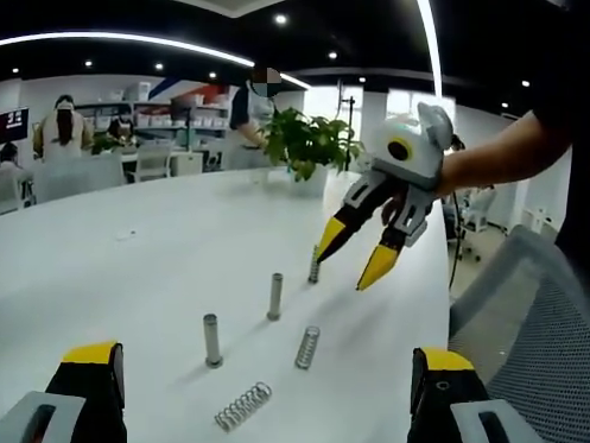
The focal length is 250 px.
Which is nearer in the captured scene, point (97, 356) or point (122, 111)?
point (97, 356)

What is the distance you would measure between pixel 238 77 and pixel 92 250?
6.132m

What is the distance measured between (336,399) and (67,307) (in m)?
0.336

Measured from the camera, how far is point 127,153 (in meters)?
2.581

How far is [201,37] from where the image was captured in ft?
11.330

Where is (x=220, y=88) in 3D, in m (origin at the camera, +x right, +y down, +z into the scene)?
(-1.691, -3.161, 5.146)

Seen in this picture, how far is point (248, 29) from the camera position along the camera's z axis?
132.84 inches

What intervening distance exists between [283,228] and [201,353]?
39.4cm

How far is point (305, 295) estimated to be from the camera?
33.2 cm

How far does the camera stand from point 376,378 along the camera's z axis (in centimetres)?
19.9

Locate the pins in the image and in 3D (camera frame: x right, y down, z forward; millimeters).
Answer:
(213, 340), at (-68, 100, 188)

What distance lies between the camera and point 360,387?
0.188 m

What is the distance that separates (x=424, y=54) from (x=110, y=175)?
15.954 ft

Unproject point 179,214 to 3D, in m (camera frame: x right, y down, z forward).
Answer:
(-0.301, -0.021, 0.611)

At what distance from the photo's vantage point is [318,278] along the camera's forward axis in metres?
0.378

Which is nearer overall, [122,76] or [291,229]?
[291,229]

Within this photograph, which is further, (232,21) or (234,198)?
(232,21)

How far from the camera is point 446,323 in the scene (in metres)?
0.280
